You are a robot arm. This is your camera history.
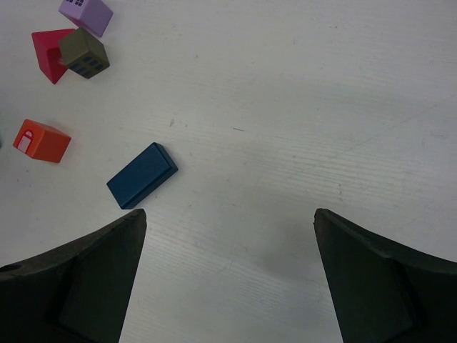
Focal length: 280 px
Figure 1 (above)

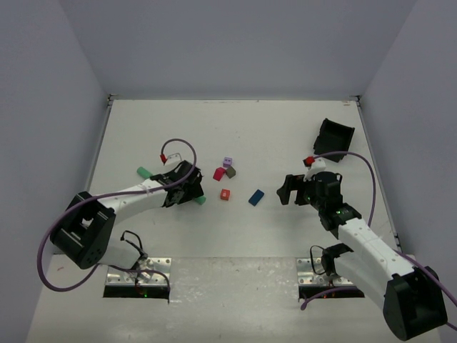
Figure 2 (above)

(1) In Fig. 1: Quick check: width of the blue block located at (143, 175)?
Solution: 1.2 in.
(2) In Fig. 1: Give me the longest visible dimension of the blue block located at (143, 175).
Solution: 2.4 in.
